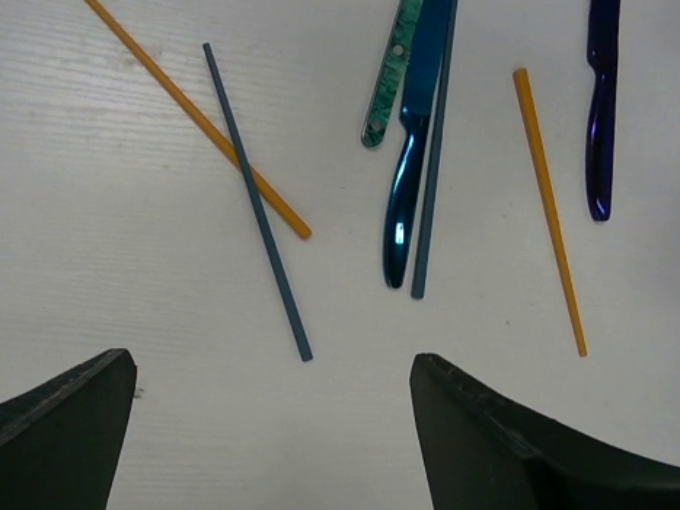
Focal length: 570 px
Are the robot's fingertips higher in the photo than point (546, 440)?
Yes.
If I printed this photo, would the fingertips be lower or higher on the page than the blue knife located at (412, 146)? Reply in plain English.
The fingertips are lower in the photo.
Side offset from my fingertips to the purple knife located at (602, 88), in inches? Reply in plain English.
Compared with the fingertips, the purple knife located at (602, 88) sits off to the side by 7.8 in right.
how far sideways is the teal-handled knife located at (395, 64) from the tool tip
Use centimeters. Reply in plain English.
Measured sideways from the fingers, the position of the teal-handled knife located at (395, 64) is 6.4 cm right.
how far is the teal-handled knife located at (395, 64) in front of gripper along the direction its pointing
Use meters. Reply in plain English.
Ignoring sideways offset, the teal-handled knife located at (395, 64) is ahead of the fingertips along the tool axis by 0.232 m.
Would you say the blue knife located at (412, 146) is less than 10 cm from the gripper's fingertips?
No.
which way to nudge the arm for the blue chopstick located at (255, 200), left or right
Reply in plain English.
With the gripper as reference, the blue chopstick located at (255, 200) sits to the left.
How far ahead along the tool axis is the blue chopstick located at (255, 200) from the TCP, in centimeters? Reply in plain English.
Moving straight along its axis, the tool tip reaches the level of the blue chopstick located at (255, 200) after 16.7 cm.
